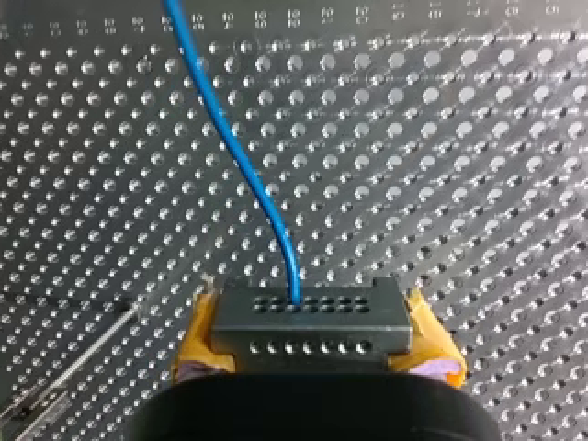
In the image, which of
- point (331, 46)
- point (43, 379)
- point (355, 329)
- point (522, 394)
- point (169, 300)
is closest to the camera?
point (355, 329)

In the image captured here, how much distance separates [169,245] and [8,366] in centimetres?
21.3

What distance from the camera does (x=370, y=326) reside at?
111 mm

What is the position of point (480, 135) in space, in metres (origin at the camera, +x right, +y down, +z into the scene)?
(0.108, -0.050, 0.322)

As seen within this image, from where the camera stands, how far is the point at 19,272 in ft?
1.460

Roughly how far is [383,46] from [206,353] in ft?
0.822

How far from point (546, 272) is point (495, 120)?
0.102 m

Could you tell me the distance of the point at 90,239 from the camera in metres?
0.417

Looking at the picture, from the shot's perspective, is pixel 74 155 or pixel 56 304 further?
pixel 56 304

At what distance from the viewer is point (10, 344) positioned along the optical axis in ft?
1.562

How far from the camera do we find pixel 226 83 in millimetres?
349

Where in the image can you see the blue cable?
[232,138]

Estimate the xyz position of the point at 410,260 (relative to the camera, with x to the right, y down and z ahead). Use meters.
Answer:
(0.076, 0.026, 0.360)

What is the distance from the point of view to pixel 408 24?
12.27 inches

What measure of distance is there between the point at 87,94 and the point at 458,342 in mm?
300

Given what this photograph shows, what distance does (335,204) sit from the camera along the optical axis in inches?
14.15

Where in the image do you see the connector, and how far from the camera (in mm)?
[311,316], 115 mm

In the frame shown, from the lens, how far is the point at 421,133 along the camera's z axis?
0.330m

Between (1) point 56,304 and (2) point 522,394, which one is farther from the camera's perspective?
(1) point 56,304
